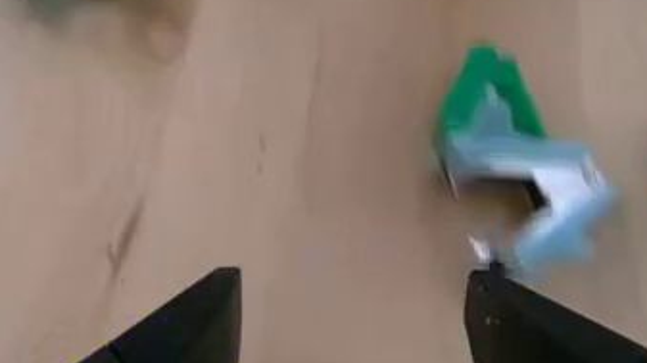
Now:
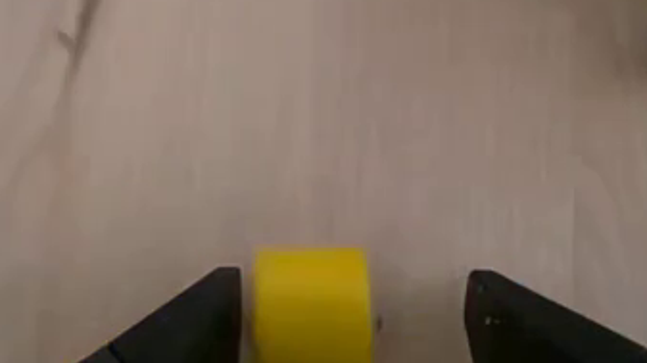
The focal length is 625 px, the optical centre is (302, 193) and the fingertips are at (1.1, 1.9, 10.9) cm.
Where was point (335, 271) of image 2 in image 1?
out of view
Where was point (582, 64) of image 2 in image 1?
[438, 285]
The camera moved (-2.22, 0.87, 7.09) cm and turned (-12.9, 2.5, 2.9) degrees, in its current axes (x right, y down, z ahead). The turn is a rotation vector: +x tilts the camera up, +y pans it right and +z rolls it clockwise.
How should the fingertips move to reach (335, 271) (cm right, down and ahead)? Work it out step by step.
Match in image 1: out of view, so can't triangulate
Depth ≈ 9.5 cm
Right of the camera = (x − centre x) × depth / focal length = (335 − 302) × 9.5 / 625 = 0.5 cm
Down from the camera = (y − centre y) × depth / focal length = (271 − 193) × 9.5 / 625 = 1.2 cm
From the fingertips = (right, down, depth) − fingertips = (0.5, 1.2, 9.5) − (1.1, 1.9, 10.9) = (-0.6, -0.7, -1.4) cm
Between the fingers? maybe
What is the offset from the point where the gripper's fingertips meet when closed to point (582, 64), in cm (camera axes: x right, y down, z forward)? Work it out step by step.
Match in image 1: (438, 285)
Lens distortion: small
Without the rotation = (438, 285) rotated by (12.9, -2.5, -2.9) degrees = (410, 137)
Disparity in x = 410 − 582 = -172 px
Pixels from centre = 410 − 302 = 108 px
Depth = (focal length × move right − pixels from centre × move ahead) / disparity = (625 × (-2.22) − 108 × 7.09) / (-172) = (-1387.5 − 765.72) / (-172) = -2153.22 / (-172) = 12.5 cm
Right of the camera = (x − centre x) × depth / focal length = (582 − 302) × 12.5 / 625 = 5.6 cm
Down from the camera = (y − centre y) × depth / focal length = (64 − 193) × 12.5 / 625 = -2.6 cm
From the fingertips = (right, down, depth) − fingertips = (5.6, -2.6, 12.5) − (1.1, 1.9, 10.9) = (4.5, -4.5, 1.6) cm
Between the fingers? no
